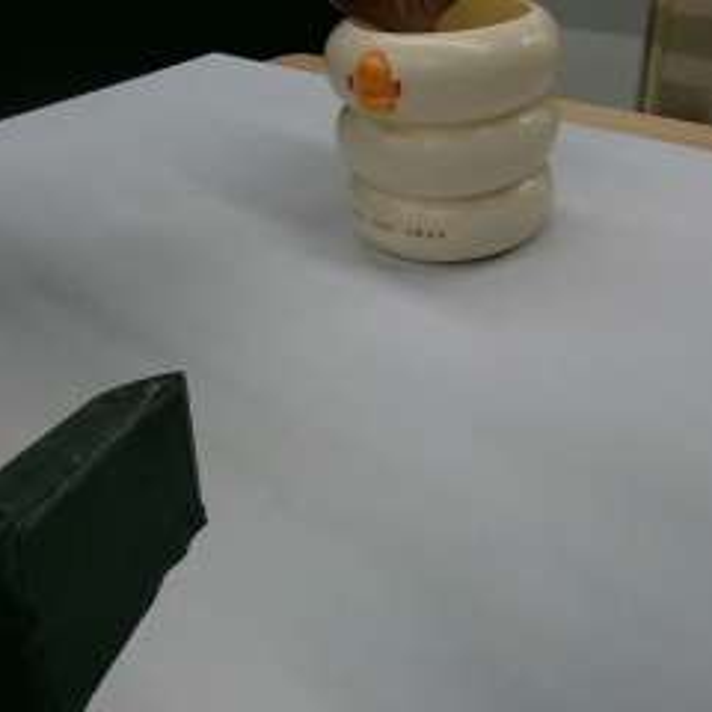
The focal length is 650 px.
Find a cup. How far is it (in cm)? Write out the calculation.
Location: (446, 126)
Endpoints: (340, 148), (555, 117)
Apparent size = √((555 − 340)² + (148 − 117)²) = 217 px
Physical size ≈ 9.4 cm
Depth = focal length × physical size / apparent size = 650 × 9.4 / 217 = 28.2 cm
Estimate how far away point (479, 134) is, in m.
0.263
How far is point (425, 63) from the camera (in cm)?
24.2
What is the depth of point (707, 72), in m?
1.347
